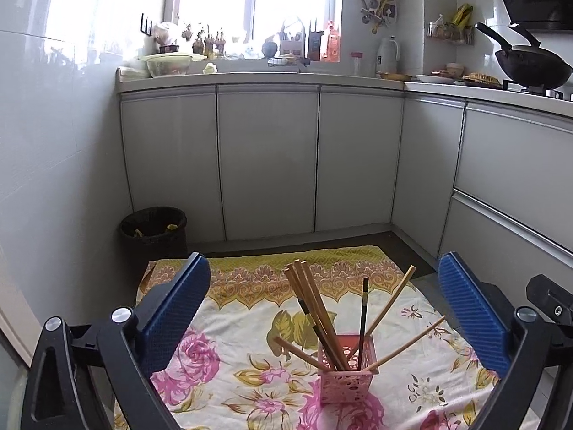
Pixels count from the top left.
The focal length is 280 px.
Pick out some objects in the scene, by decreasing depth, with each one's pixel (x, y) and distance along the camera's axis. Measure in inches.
- orange plastic bottle: [332, 53], 64.0 in
- white kettle: [388, 54], 62.5 in
- black trash can: [147, 235], 36.0 in
- wooden chopstick: [312, 297], 13.6 in
- pink plastic basket: [336, 387], 12.2 in

